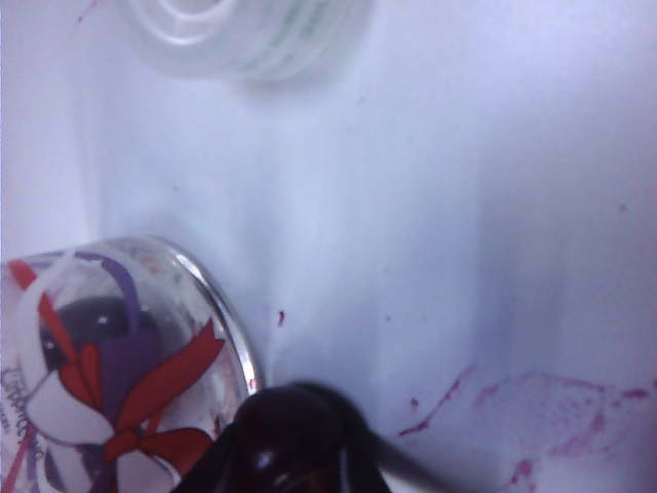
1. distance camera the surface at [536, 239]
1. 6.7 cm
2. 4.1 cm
1. 6.7 cm
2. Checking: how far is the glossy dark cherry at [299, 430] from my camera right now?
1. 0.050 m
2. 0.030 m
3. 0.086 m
3. 0.086 m
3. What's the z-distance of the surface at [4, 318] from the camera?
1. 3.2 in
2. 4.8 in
1. 3.2 in
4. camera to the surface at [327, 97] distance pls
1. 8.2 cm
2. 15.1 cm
1. 8.2 cm
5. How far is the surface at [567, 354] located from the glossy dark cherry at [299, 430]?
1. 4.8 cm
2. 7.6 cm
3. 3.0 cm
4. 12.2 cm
1. 4.8 cm
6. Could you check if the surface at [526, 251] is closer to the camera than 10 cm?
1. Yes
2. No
1. Yes
